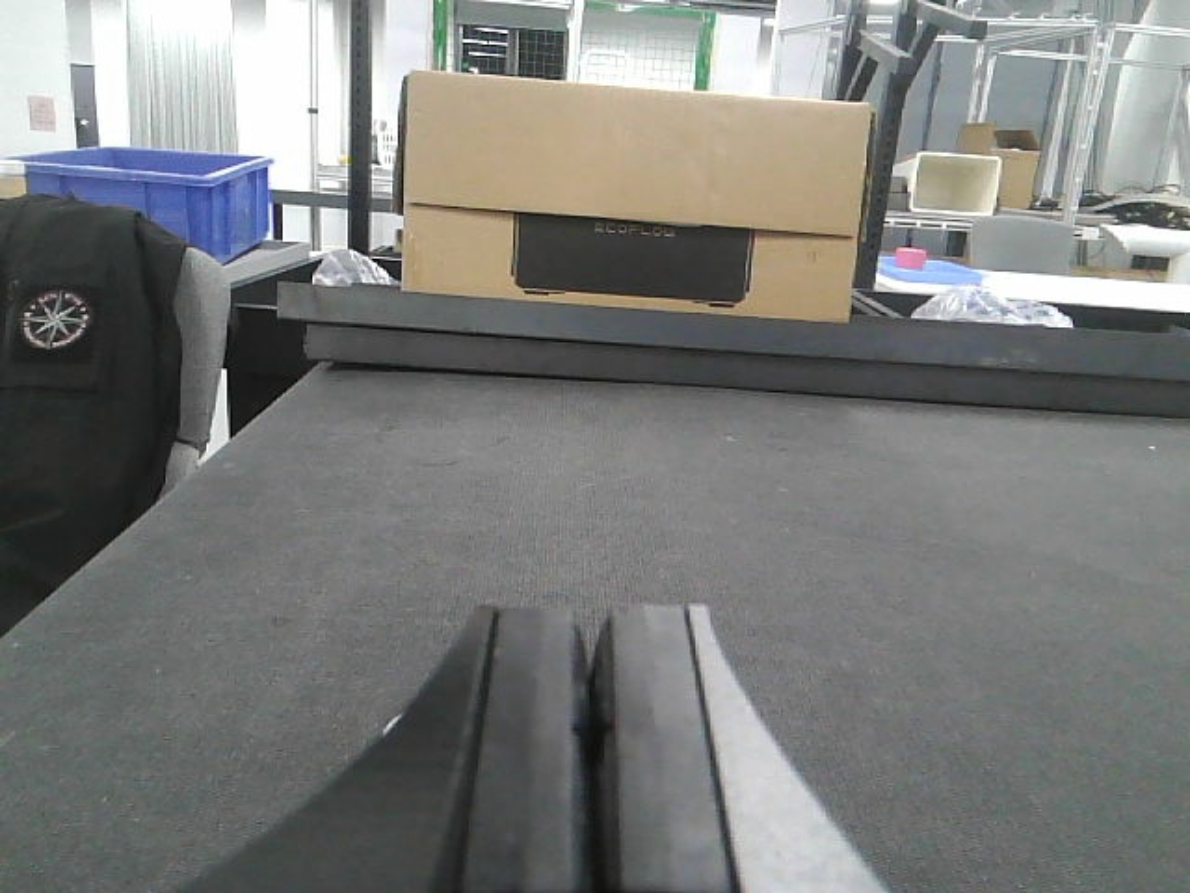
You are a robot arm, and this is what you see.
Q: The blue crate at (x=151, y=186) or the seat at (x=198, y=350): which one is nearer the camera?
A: The seat.
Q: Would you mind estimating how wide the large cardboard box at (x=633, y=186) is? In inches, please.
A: 8.4in.
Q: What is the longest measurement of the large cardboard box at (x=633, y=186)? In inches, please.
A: 18.6in.
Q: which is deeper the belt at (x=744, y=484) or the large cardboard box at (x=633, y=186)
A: The large cardboard box.
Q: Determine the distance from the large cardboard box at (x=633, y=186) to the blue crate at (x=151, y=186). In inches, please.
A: 38.4in.
